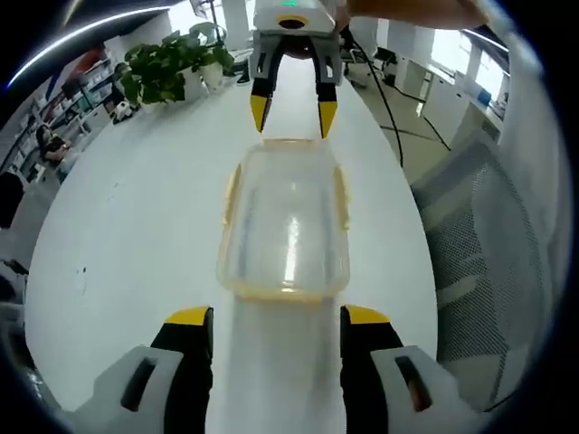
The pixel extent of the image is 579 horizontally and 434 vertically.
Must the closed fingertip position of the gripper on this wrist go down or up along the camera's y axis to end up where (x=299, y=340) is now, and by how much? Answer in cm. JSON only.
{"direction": "down", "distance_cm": 7.6}

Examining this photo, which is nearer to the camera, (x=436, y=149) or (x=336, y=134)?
(x=336, y=134)

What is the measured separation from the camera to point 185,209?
268 mm

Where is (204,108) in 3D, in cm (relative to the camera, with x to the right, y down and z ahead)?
(-23.7, -32.2, 45.6)

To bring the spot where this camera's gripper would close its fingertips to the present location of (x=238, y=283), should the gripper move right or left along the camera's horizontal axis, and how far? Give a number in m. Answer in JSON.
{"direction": "left", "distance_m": 0.052}

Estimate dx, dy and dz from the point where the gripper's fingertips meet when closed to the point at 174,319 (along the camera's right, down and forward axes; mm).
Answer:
(-57, 3, -45)

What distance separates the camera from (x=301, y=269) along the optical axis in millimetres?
214

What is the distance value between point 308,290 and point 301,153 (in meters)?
0.227

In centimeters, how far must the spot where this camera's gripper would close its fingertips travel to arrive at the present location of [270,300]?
8.3

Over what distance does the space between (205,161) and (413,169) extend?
174.2cm

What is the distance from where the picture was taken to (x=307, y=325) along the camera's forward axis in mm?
181

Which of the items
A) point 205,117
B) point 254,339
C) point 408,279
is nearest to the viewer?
point 254,339

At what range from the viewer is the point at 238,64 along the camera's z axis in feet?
2.029

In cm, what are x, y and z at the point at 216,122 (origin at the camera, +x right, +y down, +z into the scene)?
(-16.8, -23.5, 40.1)

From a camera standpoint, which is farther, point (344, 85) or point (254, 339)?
point (344, 85)

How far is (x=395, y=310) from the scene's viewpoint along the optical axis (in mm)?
179

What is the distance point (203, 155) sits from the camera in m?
0.333

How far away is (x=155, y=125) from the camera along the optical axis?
45.5 cm

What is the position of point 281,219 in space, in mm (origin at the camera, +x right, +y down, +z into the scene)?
(-6, 0, 251)

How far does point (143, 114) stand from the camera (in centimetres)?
54.7

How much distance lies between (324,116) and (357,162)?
0.144m

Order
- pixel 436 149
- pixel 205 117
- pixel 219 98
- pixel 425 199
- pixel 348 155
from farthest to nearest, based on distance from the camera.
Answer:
1. pixel 436 149
2. pixel 219 98
3. pixel 205 117
4. pixel 348 155
5. pixel 425 199

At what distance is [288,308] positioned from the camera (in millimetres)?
191

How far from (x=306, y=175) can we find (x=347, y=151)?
0.103 m

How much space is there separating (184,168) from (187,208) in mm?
103

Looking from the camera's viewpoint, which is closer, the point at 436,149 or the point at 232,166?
the point at 232,166

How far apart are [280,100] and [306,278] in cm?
44.9
